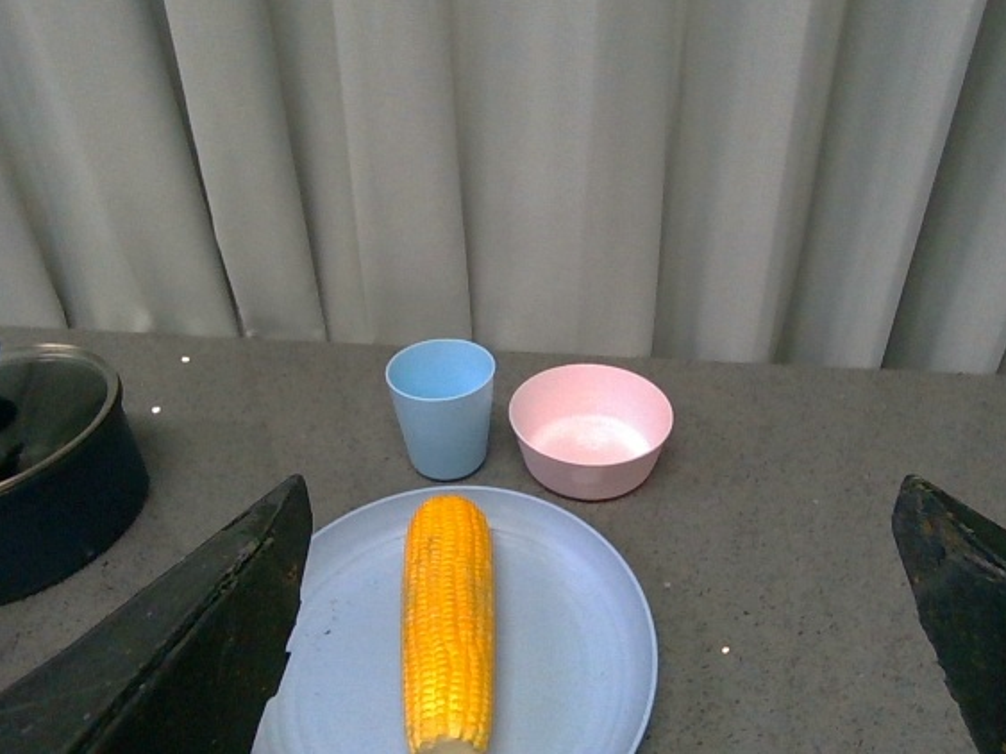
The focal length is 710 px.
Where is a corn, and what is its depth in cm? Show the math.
Pixel: (447, 579)
Endpoints: (402, 624), (492, 624)
Apparent size = 492 - 402 = 90 px
Real size ≈ 4.7 cm
Distance = focal length × real size / apparent size = 710 × 4.7 / 90 = 37.1 cm
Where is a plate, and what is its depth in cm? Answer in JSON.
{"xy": [574, 692], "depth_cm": 37.5}
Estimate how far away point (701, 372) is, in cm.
65.4
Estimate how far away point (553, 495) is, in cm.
51.3
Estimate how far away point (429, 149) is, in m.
0.57
